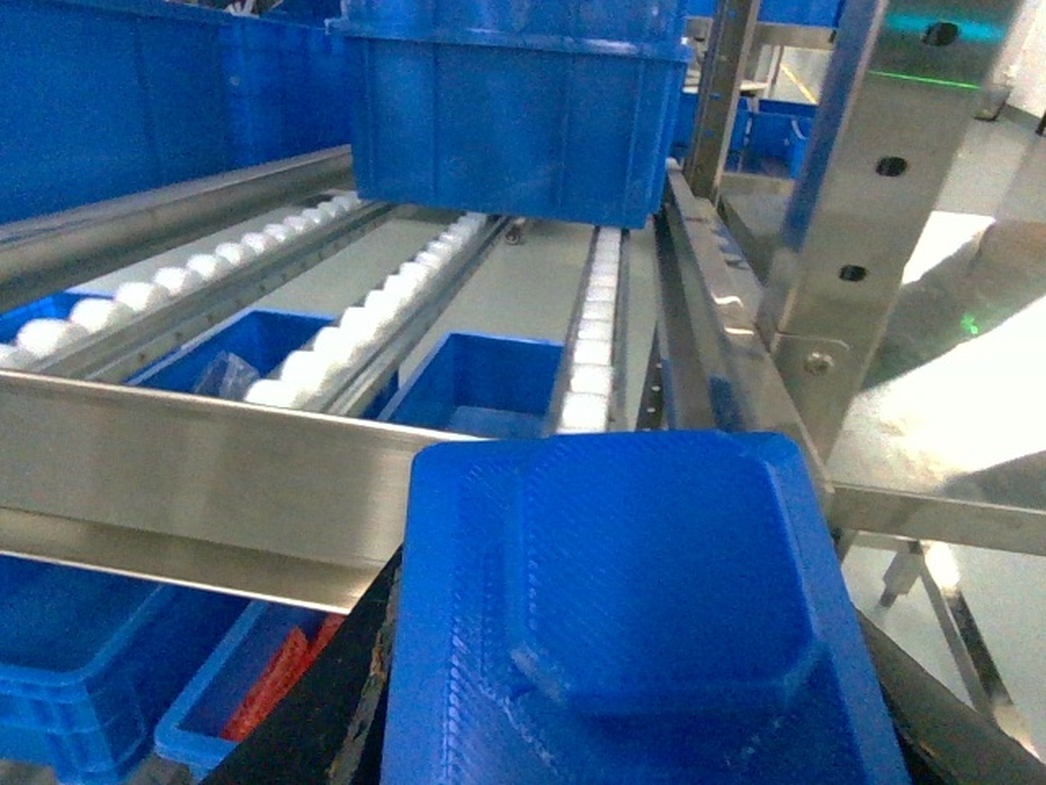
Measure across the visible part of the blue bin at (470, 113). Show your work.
Actual size ≈ 31.6 cm
Opposite edges: (353, 113), (674, 113)
Size in pixels = 674 - 353 = 321 px
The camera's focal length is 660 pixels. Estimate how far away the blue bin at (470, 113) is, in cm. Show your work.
Depth = focal length · actual size / size in pixels = 660 · 31.6 / 321 = 65.0 cm
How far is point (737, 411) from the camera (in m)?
0.30
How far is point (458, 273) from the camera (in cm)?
56.5
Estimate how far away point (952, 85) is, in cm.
25.4
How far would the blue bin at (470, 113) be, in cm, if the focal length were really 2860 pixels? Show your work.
Depth = focal length · actual size / size in pixels = 2860 · 31.6 / 321 = 281.5 cm
